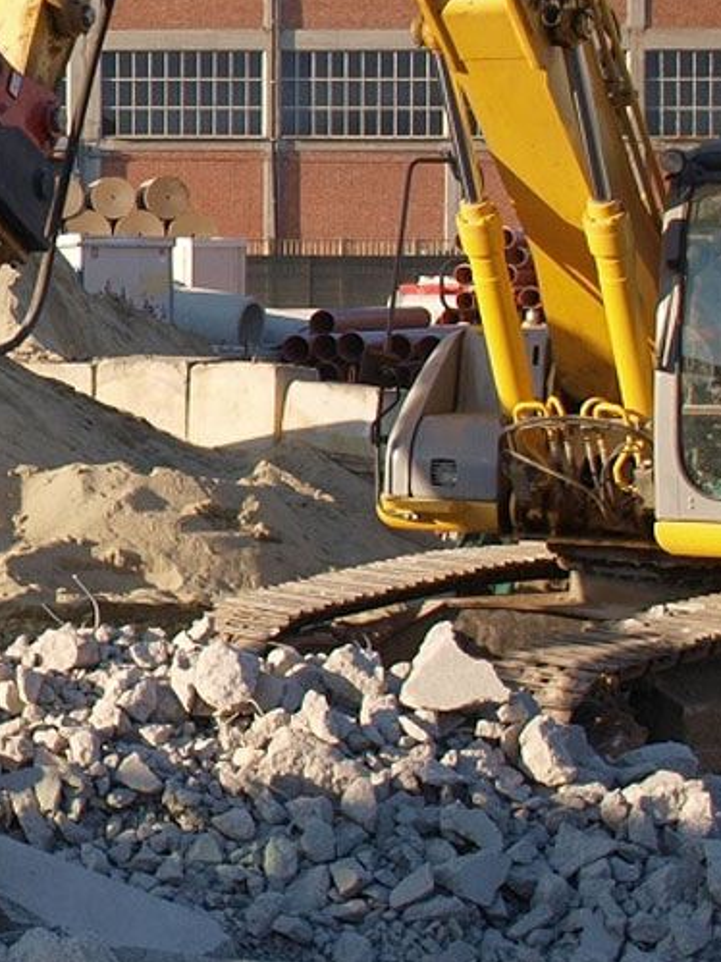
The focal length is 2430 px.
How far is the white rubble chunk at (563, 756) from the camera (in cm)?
743.0
